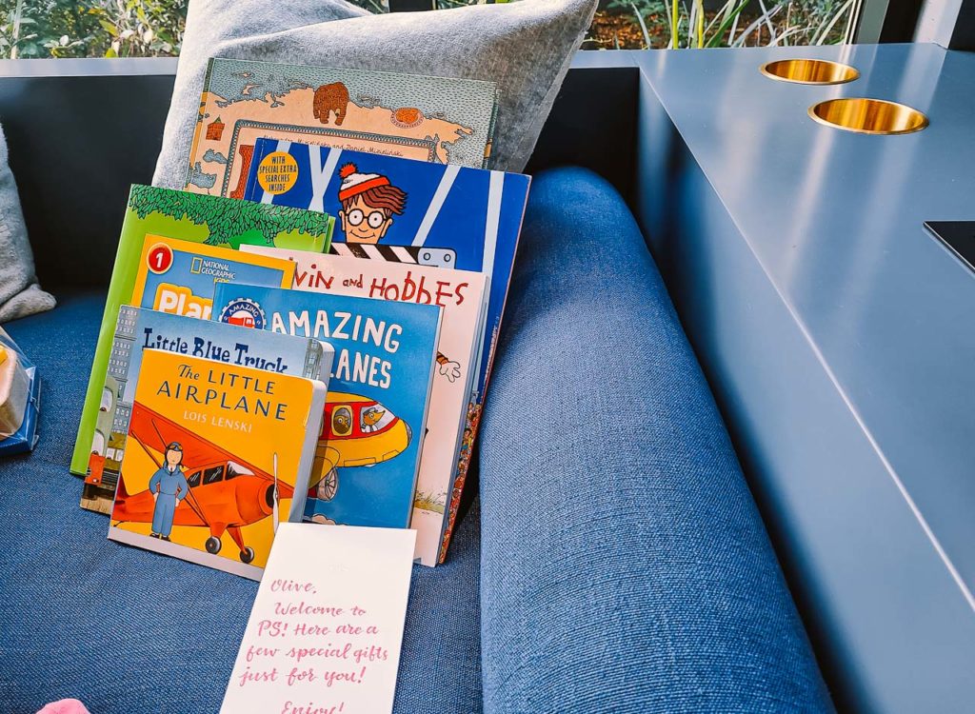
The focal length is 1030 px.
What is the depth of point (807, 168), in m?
0.805
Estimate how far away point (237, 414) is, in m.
0.806
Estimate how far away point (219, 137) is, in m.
0.923
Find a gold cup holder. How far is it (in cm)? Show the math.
Location: (867, 116)
Opposite edges: (809, 110), (927, 122)
Size in the image = √((927 - 809)² + (122 - 110)²) = 119 px
True size ≈ 10.4 cm
Depth = focal length · true size / size in the image = 1030 · 10.4 / 119 = 90.0 cm
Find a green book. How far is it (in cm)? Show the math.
Location: (211, 242)
Opposite edges: (71, 457), (260, 203)
Size in the image = √((260 - 71)² + (457 - 203)²) = 317 px
True size ≈ 27.3 cm
Depth = focal length · true size / size in the image = 1030 · 27.3 / 317 = 88.7 cm
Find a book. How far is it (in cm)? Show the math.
Location: (411, 227)
Opposite edges: (266, 139), (502, 308)
Size in the image = √((502 - 266)² + (308 - 139)²) = 290 px
True size ≈ 24.5 cm
Depth = focal length · true size / size in the image = 1030 · 24.5 / 290 = 87.0 cm
